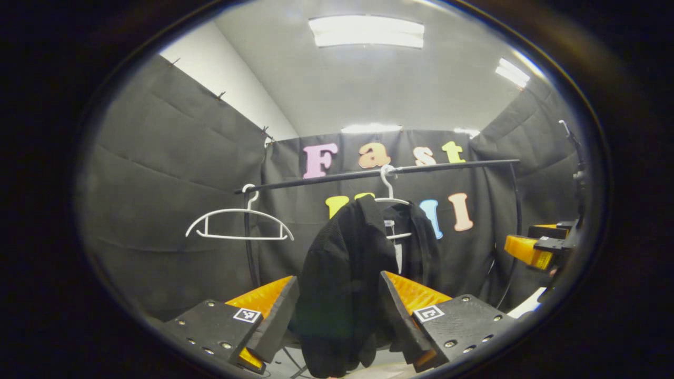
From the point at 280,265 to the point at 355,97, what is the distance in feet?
8.777

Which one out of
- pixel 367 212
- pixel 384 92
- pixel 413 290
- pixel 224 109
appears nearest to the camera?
pixel 413 290

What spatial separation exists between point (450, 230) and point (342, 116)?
2662 mm

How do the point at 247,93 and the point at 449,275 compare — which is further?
the point at 247,93

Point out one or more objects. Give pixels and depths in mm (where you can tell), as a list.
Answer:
- empty white hanger [237, 223]
- black rail [368, 173]: 462 mm
- black jacket [342, 279]: 266 mm

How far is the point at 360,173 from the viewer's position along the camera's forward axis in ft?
1.531

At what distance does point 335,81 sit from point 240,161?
1.917 m

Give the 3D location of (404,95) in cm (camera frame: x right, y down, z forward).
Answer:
(102.8, -165.8, 200.0)

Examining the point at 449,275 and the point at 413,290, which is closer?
the point at 413,290

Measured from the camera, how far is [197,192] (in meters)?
0.727

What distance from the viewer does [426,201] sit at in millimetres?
981

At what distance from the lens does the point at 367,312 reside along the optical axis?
0.240 m

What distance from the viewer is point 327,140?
148.1cm

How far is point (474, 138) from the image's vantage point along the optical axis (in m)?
1.042

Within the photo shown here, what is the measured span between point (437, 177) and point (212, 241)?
1.531 meters

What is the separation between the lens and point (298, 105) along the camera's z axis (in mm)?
2511

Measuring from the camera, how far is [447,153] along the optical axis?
108.1 cm

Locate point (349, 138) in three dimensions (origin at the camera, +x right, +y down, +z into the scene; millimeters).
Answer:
(114, -535, 1428)
